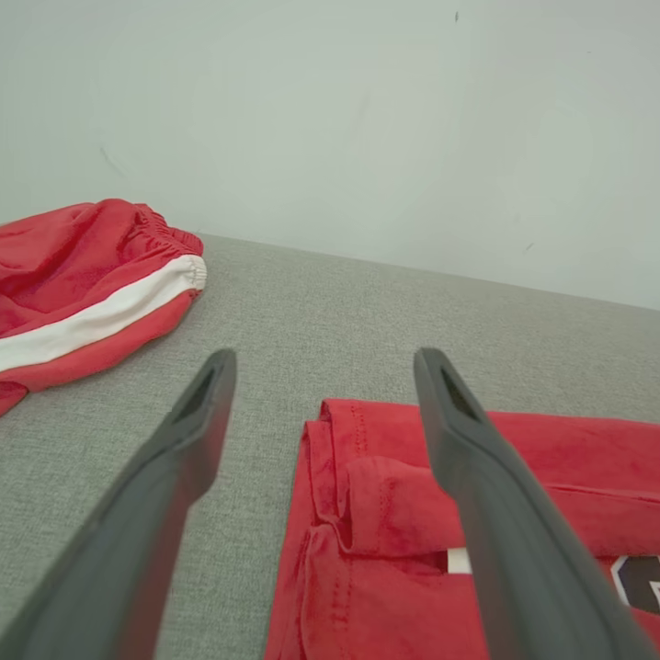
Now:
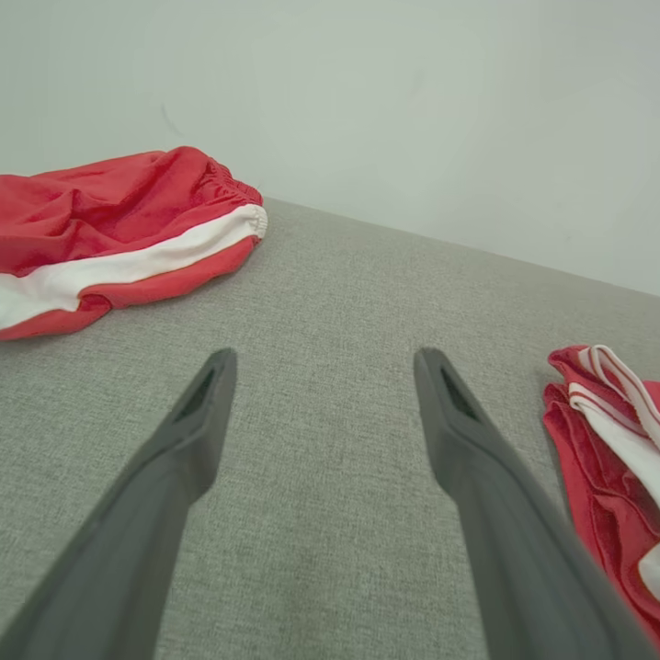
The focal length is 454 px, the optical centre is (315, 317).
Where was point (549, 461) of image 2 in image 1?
hidden
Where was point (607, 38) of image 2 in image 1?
[543, 50]
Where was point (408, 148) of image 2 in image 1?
[357, 172]
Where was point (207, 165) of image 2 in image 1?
[136, 217]
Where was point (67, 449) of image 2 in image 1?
out of view
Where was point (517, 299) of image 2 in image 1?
[477, 328]
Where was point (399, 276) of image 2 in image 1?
[352, 316]
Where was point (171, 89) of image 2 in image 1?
[108, 129]
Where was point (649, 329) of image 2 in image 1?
[613, 345]
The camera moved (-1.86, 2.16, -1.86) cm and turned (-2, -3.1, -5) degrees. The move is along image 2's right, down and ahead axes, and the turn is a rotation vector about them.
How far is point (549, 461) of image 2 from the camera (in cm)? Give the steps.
Match in image 1: hidden, so can't triangulate
Depth by eye ~ 21.0 cm
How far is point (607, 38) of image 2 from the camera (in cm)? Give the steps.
Match in image 1: (543, 50)
Lens distortion: too large to triangulate
Depth by eye ~ 48.2 cm
